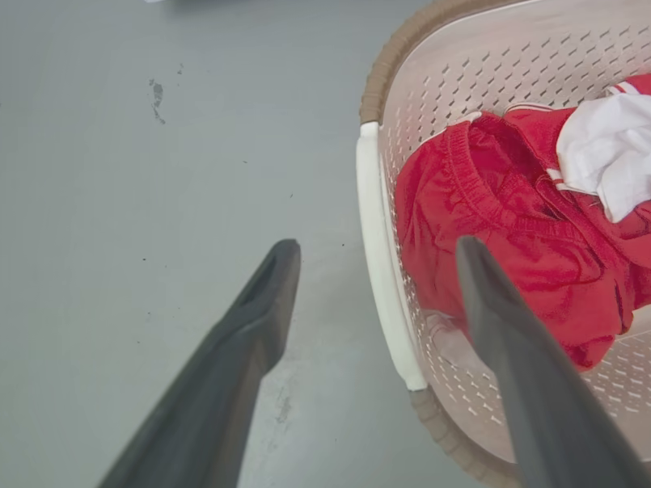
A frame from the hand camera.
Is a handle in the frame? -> yes
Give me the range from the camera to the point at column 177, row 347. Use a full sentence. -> The point at column 177, row 347 appears at a camera distance of 36.7 cm.
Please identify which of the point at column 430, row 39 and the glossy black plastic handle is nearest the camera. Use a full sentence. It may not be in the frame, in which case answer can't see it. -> can't see it
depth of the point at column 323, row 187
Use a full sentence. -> Measured from the camera, the point at column 323, row 187 is 35.2 cm away.
